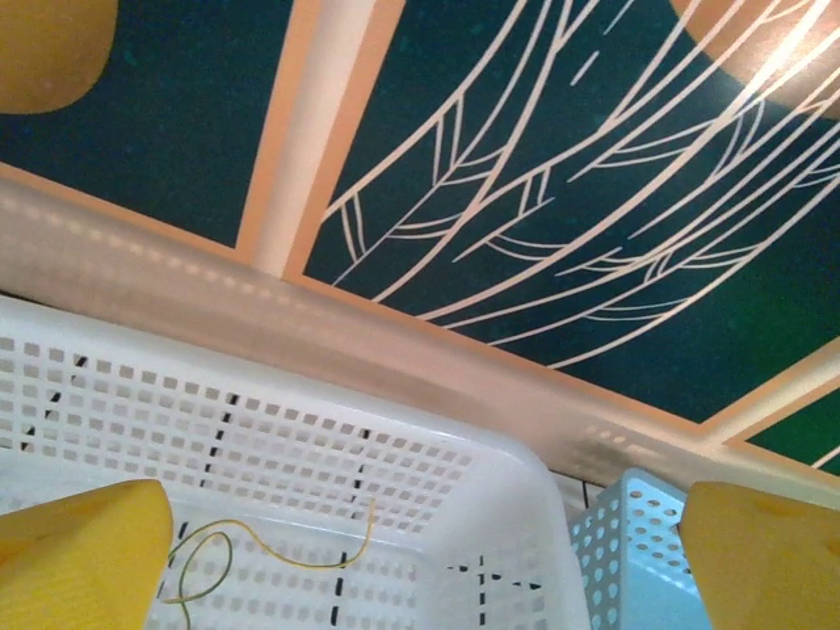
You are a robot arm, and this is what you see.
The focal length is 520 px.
With depth held fixed, what translation aligns the gripper with the light blue basket at <639, 587>? In cm, please. Answer in a sentence. That's 17.0cm to the right and 29.2cm down.
how far is the light blue basket at <639, 587> in front of gripper along the direction its pointing
In cm, please. Tell me briefly. 19.7cm ahead.
What's the fingertip-to-target distance if the target is the white basket at <286, 453>? In cm, please. Answer in a sentence. I estimate 22.6cm.
